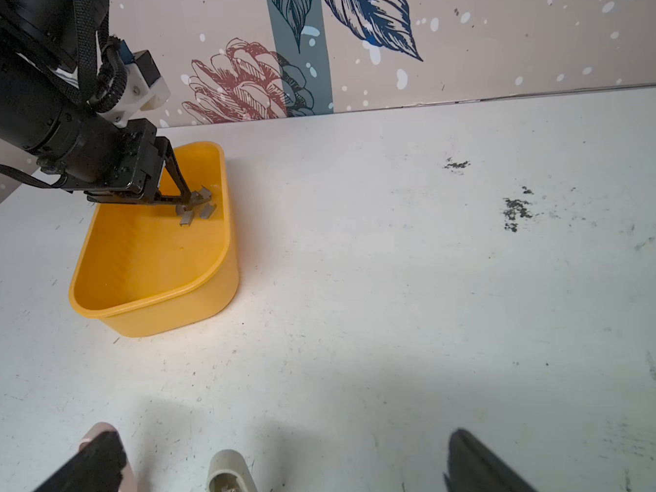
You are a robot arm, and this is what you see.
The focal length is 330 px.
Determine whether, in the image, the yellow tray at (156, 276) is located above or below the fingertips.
above

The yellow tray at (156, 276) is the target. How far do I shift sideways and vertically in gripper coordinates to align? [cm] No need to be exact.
left 15, then down 11

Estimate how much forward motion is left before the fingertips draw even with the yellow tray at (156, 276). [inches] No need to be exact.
11

